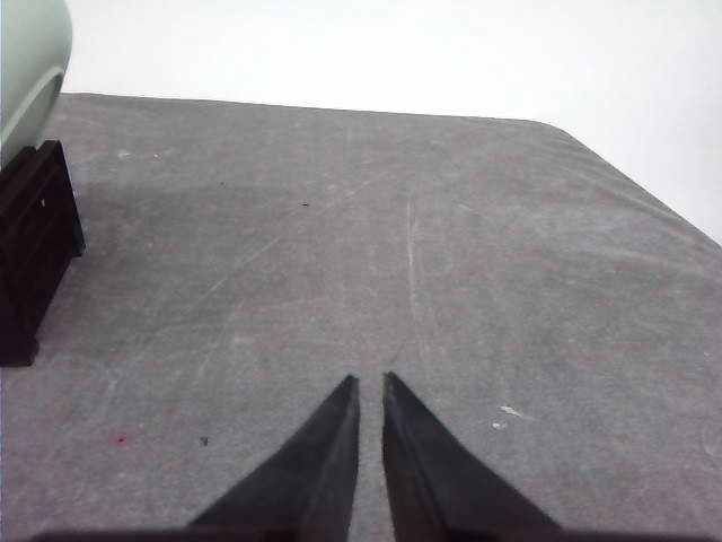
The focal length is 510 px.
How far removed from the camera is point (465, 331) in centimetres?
32.7

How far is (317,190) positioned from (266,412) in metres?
0.265

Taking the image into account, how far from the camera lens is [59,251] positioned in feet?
1.042

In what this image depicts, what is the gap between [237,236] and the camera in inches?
15.46

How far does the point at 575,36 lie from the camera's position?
0.676m

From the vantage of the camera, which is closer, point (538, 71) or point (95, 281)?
point (95, 281)

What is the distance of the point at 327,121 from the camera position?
64.9cm

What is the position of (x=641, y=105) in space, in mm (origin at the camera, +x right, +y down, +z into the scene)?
(387, -235, 735)

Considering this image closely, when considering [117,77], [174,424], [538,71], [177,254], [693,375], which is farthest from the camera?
[538,71]

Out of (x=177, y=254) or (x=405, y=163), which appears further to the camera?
(x=405, y=163)

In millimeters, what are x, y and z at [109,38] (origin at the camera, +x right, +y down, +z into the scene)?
(-310, -274, 610)

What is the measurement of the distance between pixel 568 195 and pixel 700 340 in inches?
8.76

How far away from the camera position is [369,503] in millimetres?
222

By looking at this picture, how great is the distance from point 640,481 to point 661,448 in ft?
0.094

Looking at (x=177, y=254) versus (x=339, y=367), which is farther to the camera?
(x=177, y=254)

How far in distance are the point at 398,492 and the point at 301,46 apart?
0.642 m

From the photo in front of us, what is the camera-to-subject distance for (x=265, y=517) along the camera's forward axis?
68mm

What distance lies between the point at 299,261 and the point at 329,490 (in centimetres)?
30.1

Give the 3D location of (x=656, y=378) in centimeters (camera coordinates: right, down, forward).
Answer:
(17.1, 6.6, 30.8)

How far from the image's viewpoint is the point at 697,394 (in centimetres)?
30.1

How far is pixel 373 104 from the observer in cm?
69.2

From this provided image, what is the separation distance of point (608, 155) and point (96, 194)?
688 millimetres

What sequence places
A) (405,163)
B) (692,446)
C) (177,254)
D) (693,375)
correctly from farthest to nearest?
(405,163)
(177,254)
(693,375)
(692,446)
